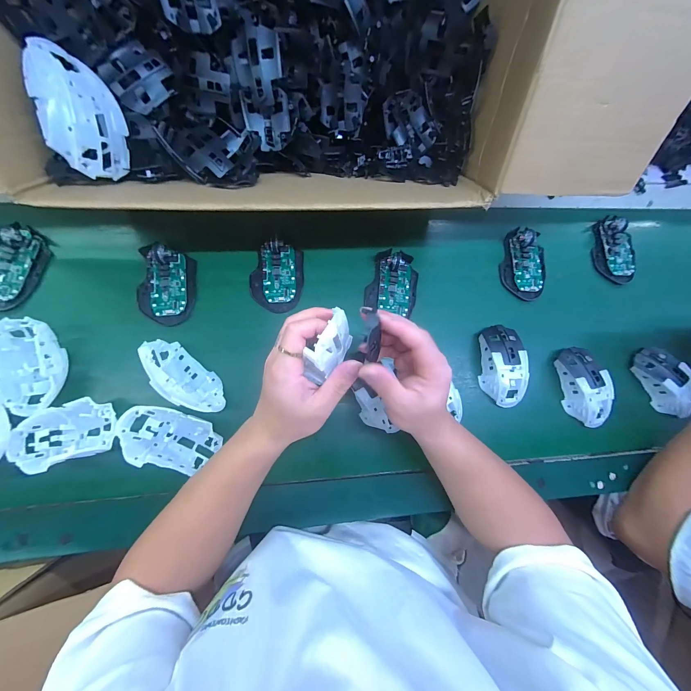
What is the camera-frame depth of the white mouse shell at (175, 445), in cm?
36.3
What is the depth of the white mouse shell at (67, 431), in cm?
35.5
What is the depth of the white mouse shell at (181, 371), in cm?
36.4
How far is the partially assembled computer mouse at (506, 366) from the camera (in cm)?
42.6
